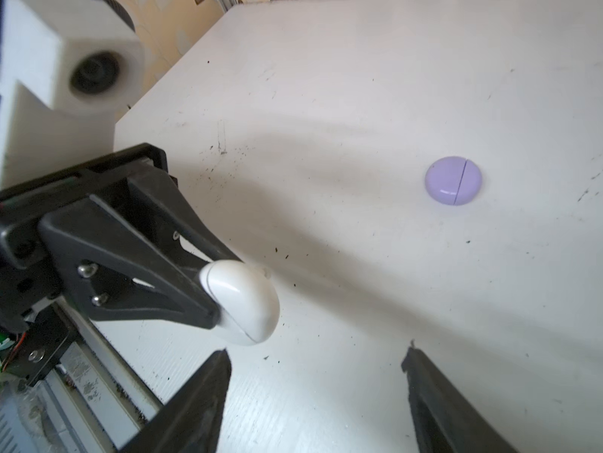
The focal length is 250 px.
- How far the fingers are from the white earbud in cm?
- 5.0 cm.
